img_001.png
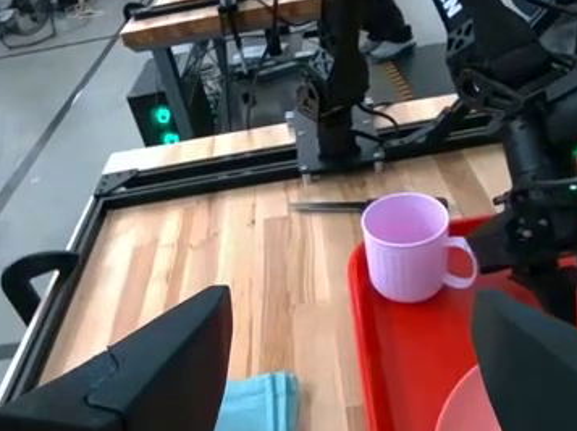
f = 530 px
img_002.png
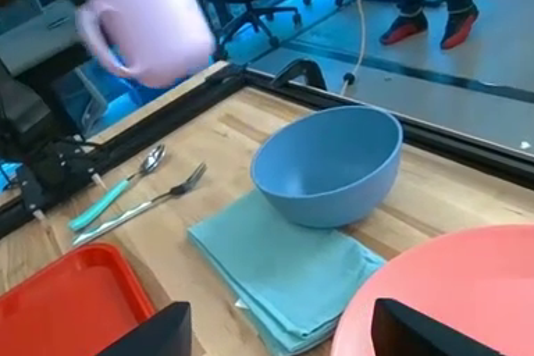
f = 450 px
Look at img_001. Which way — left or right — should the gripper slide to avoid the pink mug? left
